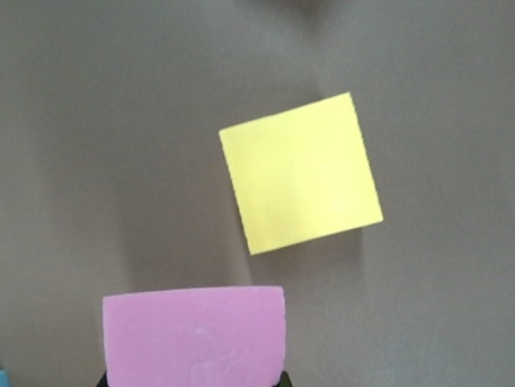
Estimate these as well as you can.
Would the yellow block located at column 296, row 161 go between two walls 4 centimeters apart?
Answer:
no
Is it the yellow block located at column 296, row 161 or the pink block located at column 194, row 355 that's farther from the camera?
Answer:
the yellow block
